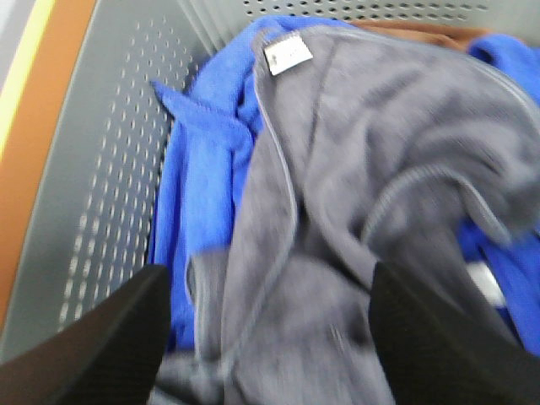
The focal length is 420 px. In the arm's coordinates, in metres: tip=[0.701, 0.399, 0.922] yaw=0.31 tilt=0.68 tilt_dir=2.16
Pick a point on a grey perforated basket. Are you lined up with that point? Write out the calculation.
Grey perforated basket: pixel (87, 235)
Going straight down, the gripper lands at: (302, 299)
Offset right in the image ≈ -0.101 m
Offset up in the image ≈ 0.028 m
Image right, in the arm's axes = (cos(yaw), sin(yaw)) = (cos(0.31), sin(0.31)) = (0.952, 0.305)
Image up, in the arm's axes = (-sin(yaw), cos(yaw)) = (-0.305, 0.952)
Move = offset right × image right + offset up × image up = -0.101 × (0.952, 0.305) + 0.028 × (-0.305, 0.952) = (-0.105, -0.004) m
Target = tip + move = (0.701, 0.399) + (-0.105, -0.004) = (0.596, 0.395) m
Length of the move = √((-0.105)² + (-0.004)²) = 0.105 m
Lined up (within 0.02 m)? 0.105 ≥ 0.02, so no
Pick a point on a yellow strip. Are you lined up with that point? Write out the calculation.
Yellow strip: pixel (18, 75)
Going straight down, the gripper lands at: (302, 299)
Offset right in the image ≈ -0.098 m
Offset up in the image ≈ 0.080 m
Image right, in the arm's axes = (cos(yaw), sin(yaw)) = (cos(0.31), sin(0.31)) = (0.952, 0.305)
Image up, in the arm's axes = (-sin(yaw), cos(yaw)) = (-0.305, 0.952)
Move = offset right × image right + offset up × image up = -0.098 × (0.952, 0.305) + 0.080 × (-0.305, 0.952) = (-0.118, 0.046) m
Target = tip + move = (0.701, 0.399) + (-0.118, 0.046) = (0.583, 0.445) m
Length of the move = √((-0.118)² + 0.046²) = 0.127 m
Lined up (within 0.02 m)? 0.127 ≥ 0.02, so no
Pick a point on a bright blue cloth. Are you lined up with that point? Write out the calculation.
Bright blue cloth: pixel (218, 121)
Going straight down, the gripper lands at: (302, 299)
Offset right in the image ≈ -0.053 m
Offset up in the image ≈ 0.105 m
Image right, in the arm's axes = (cos(yaw), sin(yaw)) = (cos(0.31), sin(0.31)) = (0.952, 0.305)
Image up, in the arm's axes = (-sin(yaw), cos(yaw)) = (-0.305, 0.952)
Move = offset right × image right + offset up × image up = -0.053 × (0.952, 0.305) + 0.105 × (-0.305, 0.952) = (-0.082, 0.084) m
Target = tip + move = (0.701, 0.399) + (-0.082, 0.084) = (0.619, 0.483) m
Length of the move = √((-0.082)² + 0.084²) = 0.117 m
Lined up (within 0.02 m)? 0.117 ≥ 0.02, so no
